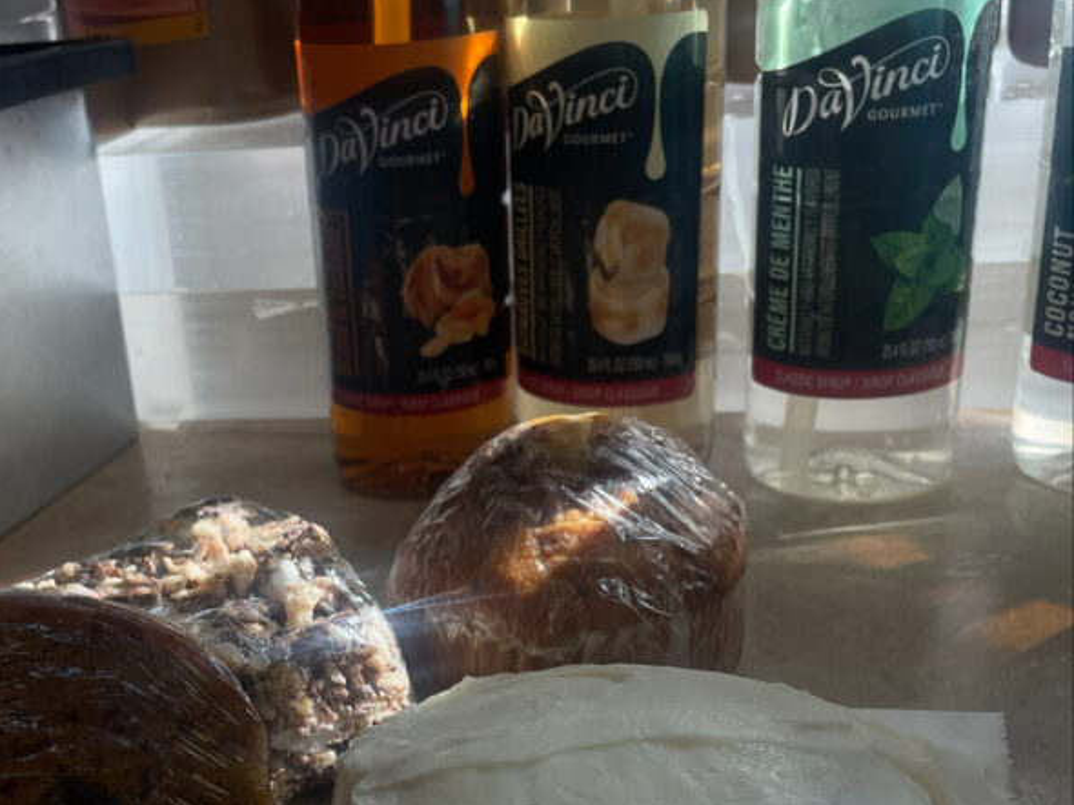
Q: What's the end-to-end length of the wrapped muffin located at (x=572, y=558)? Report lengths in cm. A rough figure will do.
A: 9
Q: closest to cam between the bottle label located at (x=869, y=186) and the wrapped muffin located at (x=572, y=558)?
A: wrapped muffin
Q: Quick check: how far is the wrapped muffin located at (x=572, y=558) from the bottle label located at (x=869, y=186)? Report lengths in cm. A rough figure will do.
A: 17
